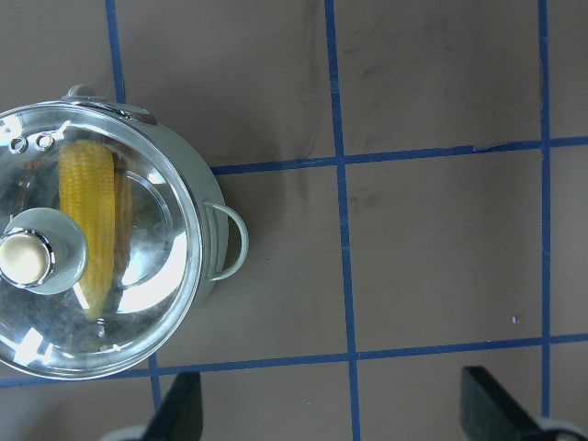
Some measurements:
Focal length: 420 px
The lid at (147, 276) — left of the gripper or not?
Yes
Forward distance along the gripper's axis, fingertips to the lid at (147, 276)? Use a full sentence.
The forward distance from the fingertips along the approach axis to the lid at (147, 276) is 24.2 cm.
